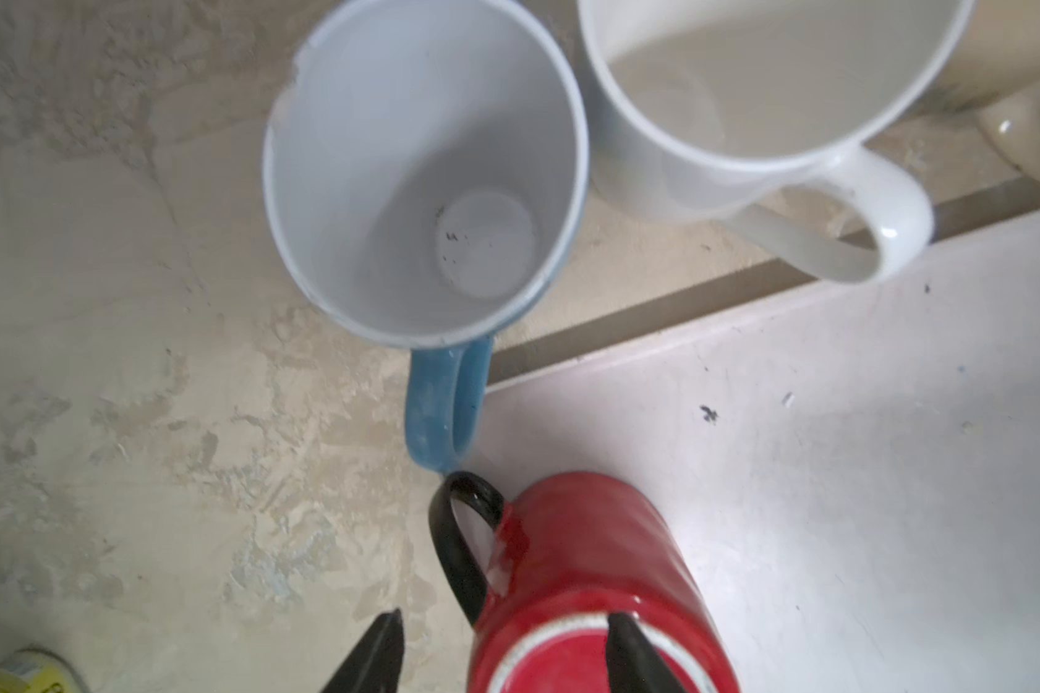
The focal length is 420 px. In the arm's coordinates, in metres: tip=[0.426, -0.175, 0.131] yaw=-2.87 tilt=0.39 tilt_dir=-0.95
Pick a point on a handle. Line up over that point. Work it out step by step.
Handle: pixel (464, 488)
Spot straight below the gripper: (539, 448)
Offset right in the image ≈ -0.035 m
Offset up in the image ≈ -0.016 m
Image right, in the arm's axes = (cos(yaw), sin(yaw)) = (cos(-2.87), sin(-2.87)) = (-0.963, -0.268)
Image up, in the arm's axes = (-sin(yaw), cos(yaw)) = (0.268, -0.963)
Move = offset right · image right + offset up · image up = -0.035 · (-0.963, -0.268) + (-0.016) · (0.268, -0.963) = (0.029, 0.025) m
New position = tip + move = (0.426, -0.175) + (0.029, 0.025) = (0.455, -0.150) m
Length of the move = √(0.029² + 0.025²) = 0.038 m
Lined up before moving (within 0.02 m)? 0.038 ≥ 0.02, so no
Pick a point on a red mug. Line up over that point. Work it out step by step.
Red mug: pixel (587, 560)
Spot straight below the gripper: (539, 448)
Offset right in the image ≈ 0.020 m
Offset up in the image ≈ -0.015 m
Image right, in the arm's axes = (cos(yaw), sin(yaw)) = (cos(-2.87), sin(-2.87)) = (-0.963, -0.268)
Image up, in the arm's axes = (-sin(yaw), cos(yaw)) = (0.268, -0.963)
Move = offset right · image right + offset up · image up = 0.020 · (-0.963, -0.268) + (-0.015) · (0.268, -0.963) = (-0.023, 0.009) m
New position = tip + move = (0.426, -0.175) + (-0.023, 0.009) = (0.403, -0.166) m
Length of the move = √((-0.023)² + 0.009²) = 0.025 m
Lined up before moving (within 0.02 m)? 0.025 ≥ 0.02, so no
